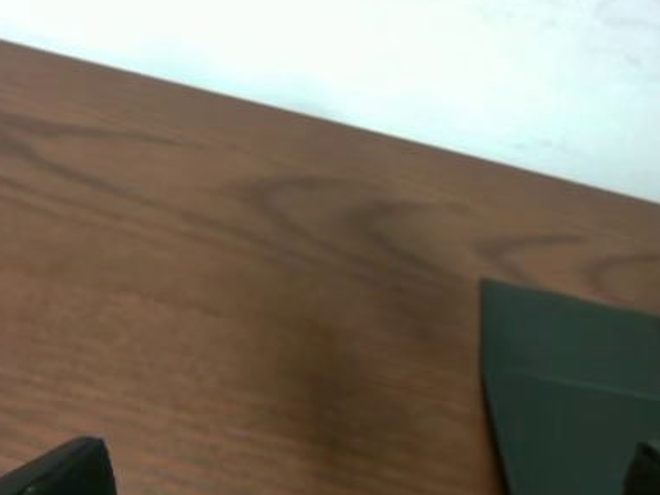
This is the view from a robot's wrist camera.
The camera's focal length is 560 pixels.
* **point x=513, y=418 camera distance:** 36.7 cm.
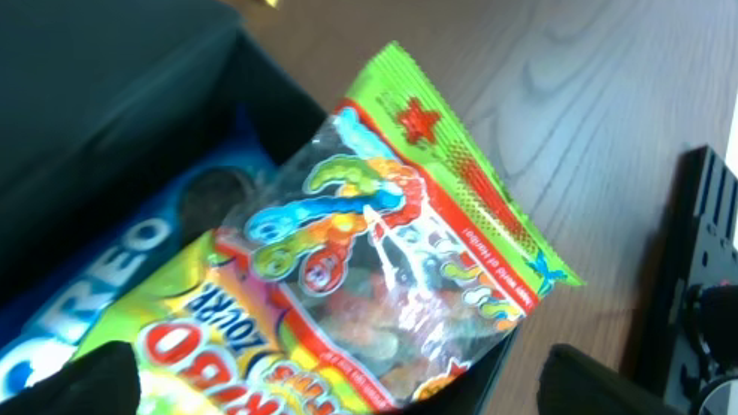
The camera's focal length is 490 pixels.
* **point x=209, y=172 camera distance:** 20.6 cm.
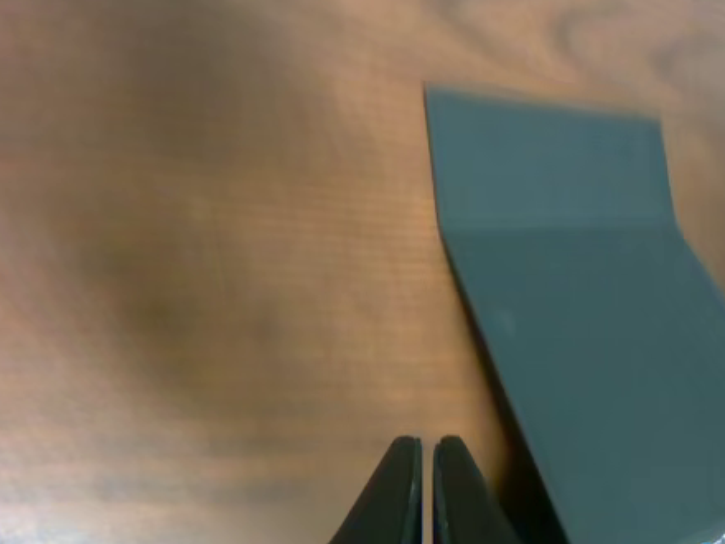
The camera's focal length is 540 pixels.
* **point x=714, y=468 camera distance:** 24.2 cm.
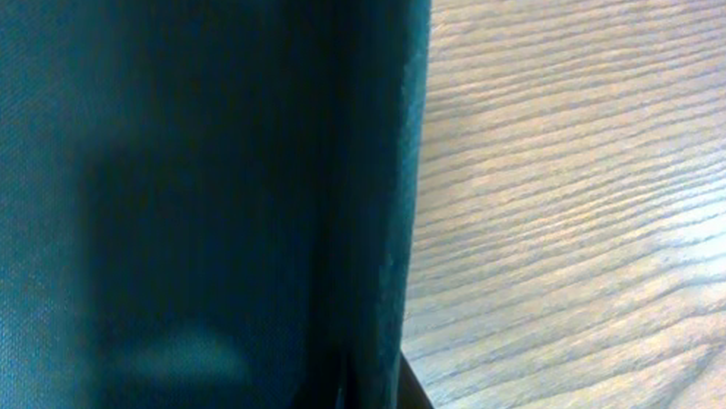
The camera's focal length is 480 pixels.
* **point x=502, y=43 camera distance:** 15.2 cm.
